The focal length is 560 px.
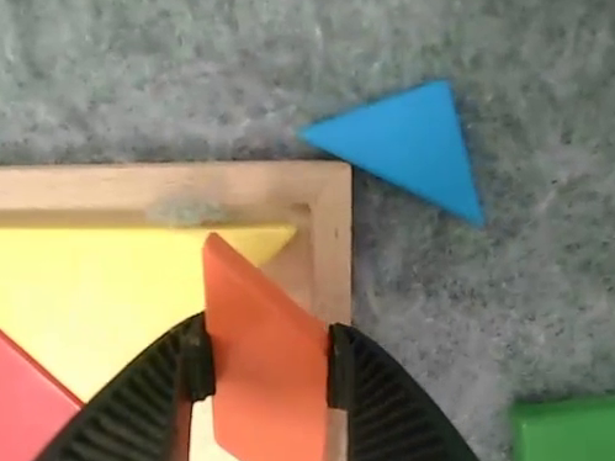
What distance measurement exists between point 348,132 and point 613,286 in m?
0.177

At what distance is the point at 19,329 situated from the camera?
0.325m

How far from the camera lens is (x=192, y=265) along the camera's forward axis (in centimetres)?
30.9

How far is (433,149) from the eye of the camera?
297 millimetres

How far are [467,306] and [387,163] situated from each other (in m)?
0.101

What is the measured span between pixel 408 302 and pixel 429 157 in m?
0.089

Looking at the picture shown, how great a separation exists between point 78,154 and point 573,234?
29.1cm

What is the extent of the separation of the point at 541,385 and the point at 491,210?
112 millimetres

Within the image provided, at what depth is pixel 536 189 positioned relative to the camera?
0.321 m

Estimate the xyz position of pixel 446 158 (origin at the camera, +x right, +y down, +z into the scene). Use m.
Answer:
(0.073, -0.038, 0.298)

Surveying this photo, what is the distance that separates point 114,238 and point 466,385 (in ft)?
0.739

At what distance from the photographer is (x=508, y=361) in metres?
0.340

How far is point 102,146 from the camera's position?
12.99 inches

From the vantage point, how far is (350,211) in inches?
12.01

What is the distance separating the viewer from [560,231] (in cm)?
32.5

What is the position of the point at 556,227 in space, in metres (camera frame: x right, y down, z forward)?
(0.140, -0.002, 0.324)

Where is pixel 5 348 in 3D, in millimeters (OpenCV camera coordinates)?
(-181, 70, 327)

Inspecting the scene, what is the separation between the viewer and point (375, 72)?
0.307 m
